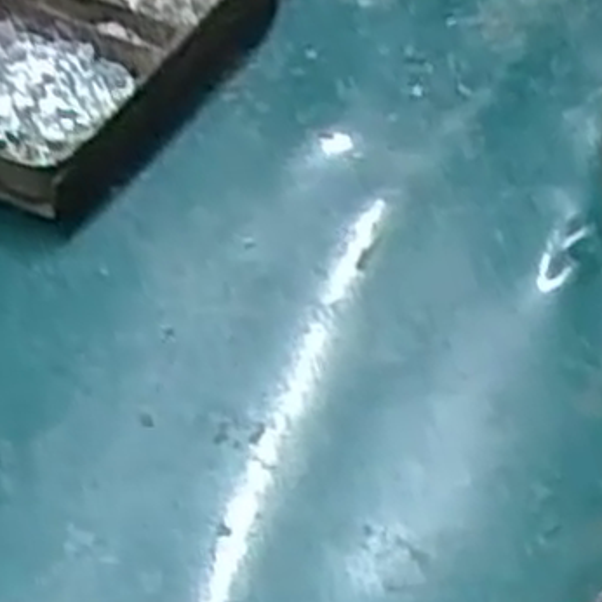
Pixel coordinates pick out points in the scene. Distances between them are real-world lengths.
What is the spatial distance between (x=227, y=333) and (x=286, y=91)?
0.273ft

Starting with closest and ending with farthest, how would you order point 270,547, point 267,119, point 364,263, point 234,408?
point 270,547 < point 234,408 < point 364,263 < point 267,119

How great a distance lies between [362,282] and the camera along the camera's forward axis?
27.7cm

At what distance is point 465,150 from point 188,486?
115mm

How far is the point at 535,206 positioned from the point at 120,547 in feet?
0.413

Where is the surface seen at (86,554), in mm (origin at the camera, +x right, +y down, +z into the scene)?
(-38, 45, 228)

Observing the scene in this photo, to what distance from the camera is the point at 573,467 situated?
9.49 inches

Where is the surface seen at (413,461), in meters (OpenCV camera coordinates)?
(0.021, 0.030, 0.242)

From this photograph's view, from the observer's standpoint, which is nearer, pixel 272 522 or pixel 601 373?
pixel 272 522

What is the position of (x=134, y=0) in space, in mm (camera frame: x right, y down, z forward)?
(-42, -76, 342)

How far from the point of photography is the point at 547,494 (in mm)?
237

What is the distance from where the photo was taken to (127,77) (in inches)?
12.33

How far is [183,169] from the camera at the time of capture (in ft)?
0.994

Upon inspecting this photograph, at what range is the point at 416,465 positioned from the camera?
0.242m

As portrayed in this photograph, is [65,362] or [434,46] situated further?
[434,46]

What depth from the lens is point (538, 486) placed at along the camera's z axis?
23.8 centimetres

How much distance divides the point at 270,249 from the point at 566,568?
0.099 m

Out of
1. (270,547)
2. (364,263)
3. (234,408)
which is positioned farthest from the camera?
(364,263)

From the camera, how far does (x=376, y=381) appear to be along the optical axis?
25.8cm

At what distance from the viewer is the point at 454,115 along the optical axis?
0.319m

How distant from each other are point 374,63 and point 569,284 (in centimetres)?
8.9

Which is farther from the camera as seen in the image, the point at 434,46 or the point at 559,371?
the point at 434,46

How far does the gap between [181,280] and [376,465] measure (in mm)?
64
